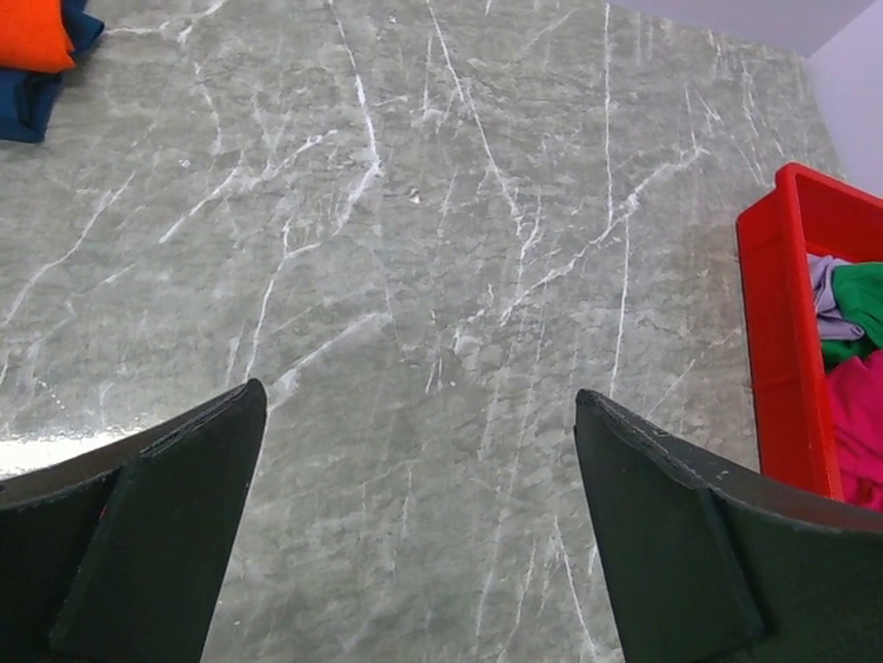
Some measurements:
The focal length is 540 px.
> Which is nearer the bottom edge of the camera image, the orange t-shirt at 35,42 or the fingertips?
the fingertips
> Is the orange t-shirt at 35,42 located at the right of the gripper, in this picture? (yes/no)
no
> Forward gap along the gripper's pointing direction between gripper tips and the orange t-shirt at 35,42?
27.3 cm
